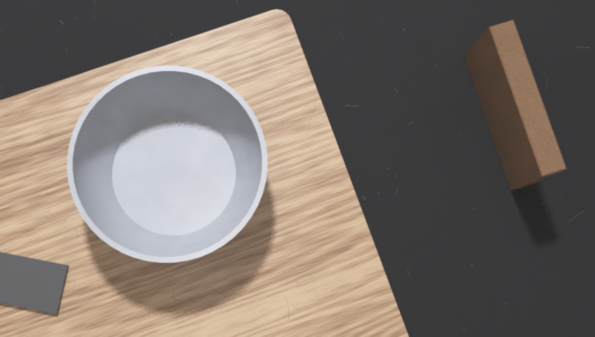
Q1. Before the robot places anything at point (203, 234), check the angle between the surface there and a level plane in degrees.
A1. 56 deg

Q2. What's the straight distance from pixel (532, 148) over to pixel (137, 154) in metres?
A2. 0.258 m

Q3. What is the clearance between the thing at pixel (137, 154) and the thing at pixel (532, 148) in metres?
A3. 0.155 m

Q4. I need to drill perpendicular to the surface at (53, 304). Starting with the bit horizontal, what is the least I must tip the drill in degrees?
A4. 90 deg

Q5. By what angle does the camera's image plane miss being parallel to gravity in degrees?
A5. 81 deg

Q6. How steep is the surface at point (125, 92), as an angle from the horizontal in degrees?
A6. 78 deg

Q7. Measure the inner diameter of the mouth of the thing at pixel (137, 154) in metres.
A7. 0.117 m

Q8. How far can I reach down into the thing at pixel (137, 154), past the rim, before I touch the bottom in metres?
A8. 0.049 m

